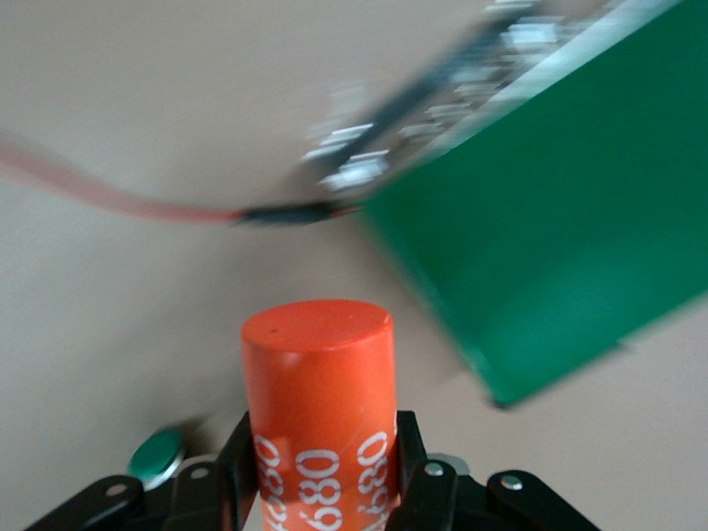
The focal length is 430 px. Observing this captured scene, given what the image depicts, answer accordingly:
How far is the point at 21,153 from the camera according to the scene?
9.12 inches

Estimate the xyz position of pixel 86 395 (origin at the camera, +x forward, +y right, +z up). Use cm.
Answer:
(30.1, -19.2, -8.9)

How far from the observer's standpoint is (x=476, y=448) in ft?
1.158

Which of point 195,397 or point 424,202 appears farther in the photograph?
point 195,397

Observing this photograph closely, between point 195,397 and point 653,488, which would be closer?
point 195,397

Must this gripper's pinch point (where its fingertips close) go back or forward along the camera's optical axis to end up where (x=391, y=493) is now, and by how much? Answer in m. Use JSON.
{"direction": "back", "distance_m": 0.032}

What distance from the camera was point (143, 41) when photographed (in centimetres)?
21.4

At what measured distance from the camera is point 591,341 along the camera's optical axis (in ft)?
0.736

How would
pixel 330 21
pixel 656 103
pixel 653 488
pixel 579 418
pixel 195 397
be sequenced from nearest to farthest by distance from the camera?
pixel 656 103 → pixel 330 21 → pixel 195 397 → pixel 579 418 → pixel 653 488

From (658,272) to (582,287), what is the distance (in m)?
0.037

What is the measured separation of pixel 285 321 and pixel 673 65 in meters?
0.181

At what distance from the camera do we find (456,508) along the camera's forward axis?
104mm

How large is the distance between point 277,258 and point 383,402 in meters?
0.161

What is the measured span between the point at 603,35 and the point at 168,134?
0.692ft

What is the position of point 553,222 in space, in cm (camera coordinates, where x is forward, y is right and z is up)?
(19.6, 9.0, 2.2)

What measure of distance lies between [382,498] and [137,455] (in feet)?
0.810

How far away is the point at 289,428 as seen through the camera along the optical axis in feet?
0.385

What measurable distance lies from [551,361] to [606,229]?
75 millimetres

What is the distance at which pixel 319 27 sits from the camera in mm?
217

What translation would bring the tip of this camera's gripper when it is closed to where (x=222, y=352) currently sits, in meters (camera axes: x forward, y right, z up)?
(0.130, -0.082, 0.006)

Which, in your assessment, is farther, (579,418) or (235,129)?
(579,418)

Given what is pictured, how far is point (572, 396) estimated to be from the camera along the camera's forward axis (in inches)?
13.25

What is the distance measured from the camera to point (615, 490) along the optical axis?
38.9cm

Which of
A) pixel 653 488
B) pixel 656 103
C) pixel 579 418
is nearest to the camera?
pixel 656 103

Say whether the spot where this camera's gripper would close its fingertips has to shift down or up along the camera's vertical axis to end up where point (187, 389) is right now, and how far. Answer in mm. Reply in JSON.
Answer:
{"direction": "down", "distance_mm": 23}

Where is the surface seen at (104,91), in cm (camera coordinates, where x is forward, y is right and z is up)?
(22.2, -13.2, 9.4)

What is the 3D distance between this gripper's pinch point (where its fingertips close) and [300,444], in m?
0.050
